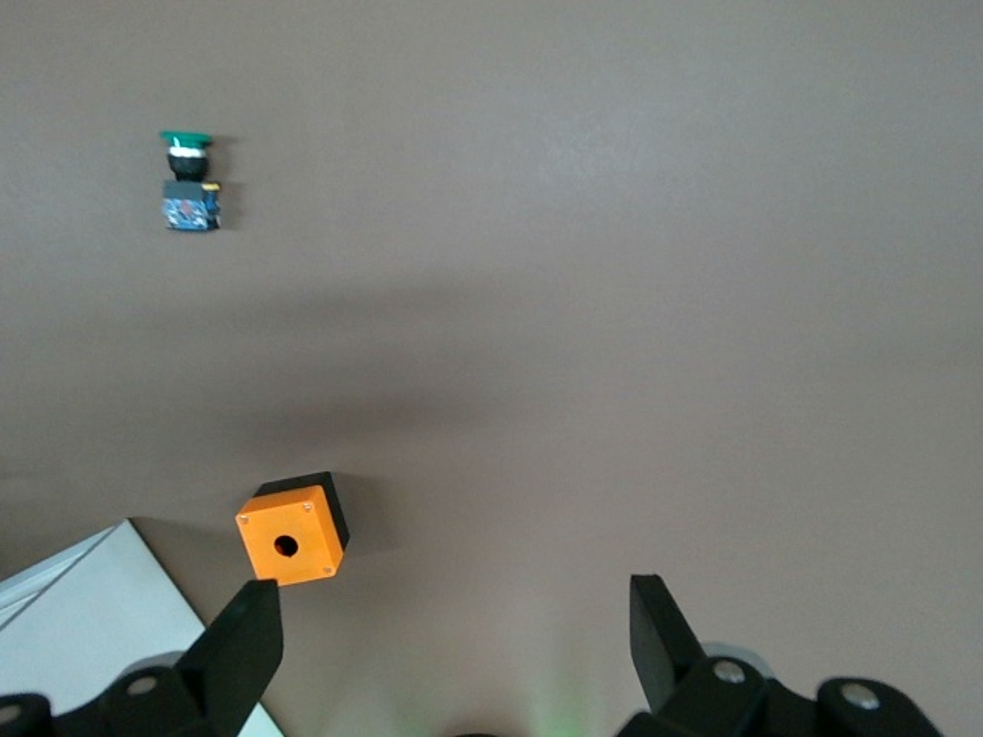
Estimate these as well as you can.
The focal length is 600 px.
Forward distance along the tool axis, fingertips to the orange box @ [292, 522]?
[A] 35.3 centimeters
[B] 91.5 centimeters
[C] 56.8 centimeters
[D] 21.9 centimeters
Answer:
A
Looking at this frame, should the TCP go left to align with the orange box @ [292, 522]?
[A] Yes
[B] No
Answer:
A
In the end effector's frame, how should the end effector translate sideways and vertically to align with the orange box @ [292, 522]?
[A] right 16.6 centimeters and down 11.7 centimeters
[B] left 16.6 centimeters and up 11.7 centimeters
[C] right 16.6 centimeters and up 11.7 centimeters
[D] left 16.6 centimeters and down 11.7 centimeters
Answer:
D
